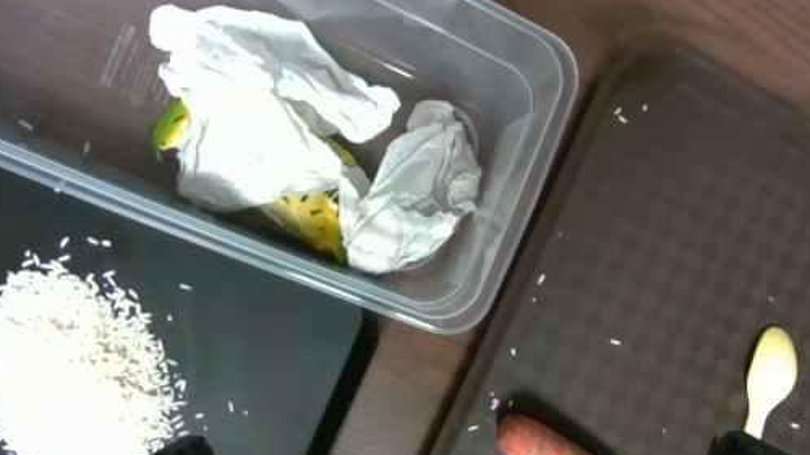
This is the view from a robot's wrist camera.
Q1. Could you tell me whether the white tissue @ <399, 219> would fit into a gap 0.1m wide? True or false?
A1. True.

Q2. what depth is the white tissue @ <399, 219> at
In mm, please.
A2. Roughly 260mm.

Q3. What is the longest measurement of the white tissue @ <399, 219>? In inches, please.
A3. Roughly 3.6in.

